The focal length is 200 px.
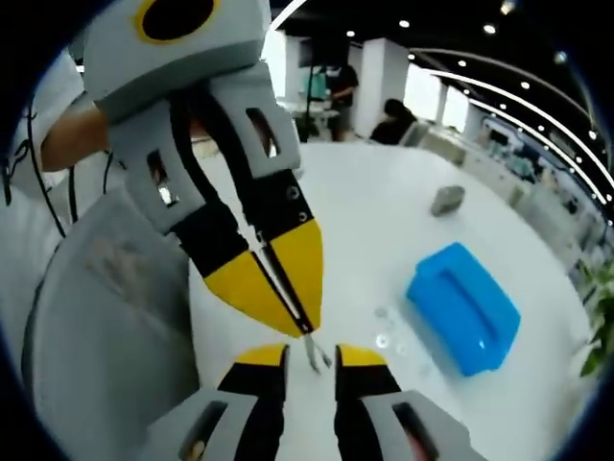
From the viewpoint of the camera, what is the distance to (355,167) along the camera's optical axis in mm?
565

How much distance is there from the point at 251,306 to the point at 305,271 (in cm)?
2.7

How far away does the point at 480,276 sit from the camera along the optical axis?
0.225 m

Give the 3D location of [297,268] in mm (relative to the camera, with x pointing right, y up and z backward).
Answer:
(-5, -10, -85)

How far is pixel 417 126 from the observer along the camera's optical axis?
1266 mm

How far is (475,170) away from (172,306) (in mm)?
2852

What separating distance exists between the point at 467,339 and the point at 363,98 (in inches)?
174.72

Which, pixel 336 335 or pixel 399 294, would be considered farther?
pixel 399 294

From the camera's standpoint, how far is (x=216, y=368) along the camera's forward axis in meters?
0.167

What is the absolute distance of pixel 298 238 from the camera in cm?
8.3

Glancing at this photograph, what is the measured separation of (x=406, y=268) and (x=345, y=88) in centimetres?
241.1

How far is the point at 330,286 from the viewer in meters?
0.257

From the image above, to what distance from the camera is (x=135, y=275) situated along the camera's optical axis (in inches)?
6.67

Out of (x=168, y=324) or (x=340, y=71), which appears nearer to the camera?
(x=168, y=324)

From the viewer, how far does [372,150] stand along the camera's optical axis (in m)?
0.738

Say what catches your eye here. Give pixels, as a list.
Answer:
- tweezers [312, 352]

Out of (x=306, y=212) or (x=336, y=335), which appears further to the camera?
(x=336, y=335)

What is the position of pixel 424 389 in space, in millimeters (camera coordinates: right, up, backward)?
(127, -159, -156)
